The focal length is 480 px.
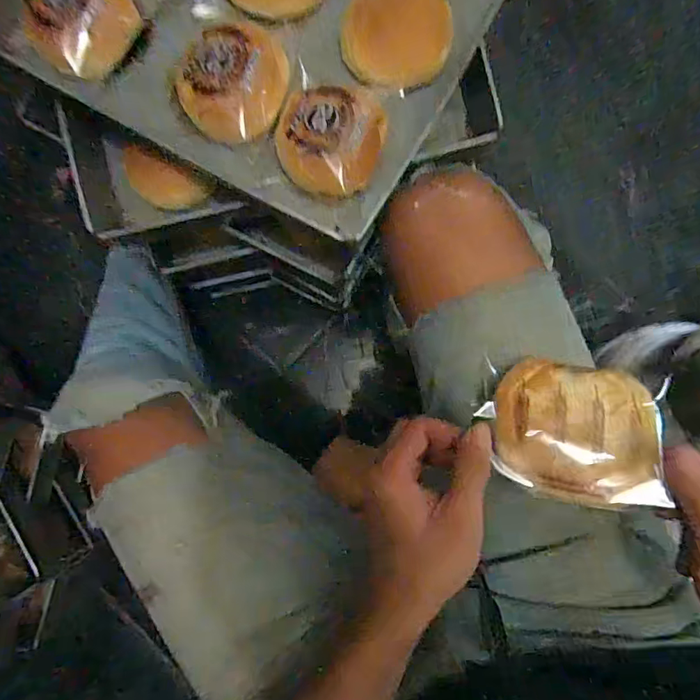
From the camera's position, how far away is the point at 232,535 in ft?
1.430

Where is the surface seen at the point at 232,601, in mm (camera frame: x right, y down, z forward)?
(-100, 214, 412)

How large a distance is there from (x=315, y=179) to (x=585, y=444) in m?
0.308

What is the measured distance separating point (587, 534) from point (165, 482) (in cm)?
36.1

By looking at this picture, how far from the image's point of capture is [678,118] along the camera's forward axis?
0.672 m

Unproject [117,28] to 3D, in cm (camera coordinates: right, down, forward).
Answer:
(-21.8, -30.1, 45.2)

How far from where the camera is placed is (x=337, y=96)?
1.384 ft

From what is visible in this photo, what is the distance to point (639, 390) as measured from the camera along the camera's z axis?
1.064 ft

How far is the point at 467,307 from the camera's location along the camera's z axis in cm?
40.1

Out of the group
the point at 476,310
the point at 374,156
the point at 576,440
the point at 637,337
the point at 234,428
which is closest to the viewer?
the point at 576,440

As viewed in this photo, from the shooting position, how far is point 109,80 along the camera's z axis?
46.4 centimetres

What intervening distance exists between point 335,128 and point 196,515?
1.200 ft

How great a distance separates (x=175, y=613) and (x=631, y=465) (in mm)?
367

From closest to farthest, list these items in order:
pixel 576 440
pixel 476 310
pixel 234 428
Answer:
1. pixel 576 440
2. pixel 476 310
3. pixel 234 428

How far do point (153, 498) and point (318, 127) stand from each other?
36.0cm

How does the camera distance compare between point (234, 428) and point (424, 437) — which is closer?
point (424, 437)

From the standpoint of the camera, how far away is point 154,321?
0.630 meters

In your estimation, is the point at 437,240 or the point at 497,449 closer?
the point at 497,449

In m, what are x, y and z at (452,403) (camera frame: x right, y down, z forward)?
(0.087, 0.046, 0.409)

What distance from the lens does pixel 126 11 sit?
45.2 centimetres

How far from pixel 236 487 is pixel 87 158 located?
0.362 m

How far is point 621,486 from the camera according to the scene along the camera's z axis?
304 millimetres

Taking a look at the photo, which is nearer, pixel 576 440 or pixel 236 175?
pixel 576 440
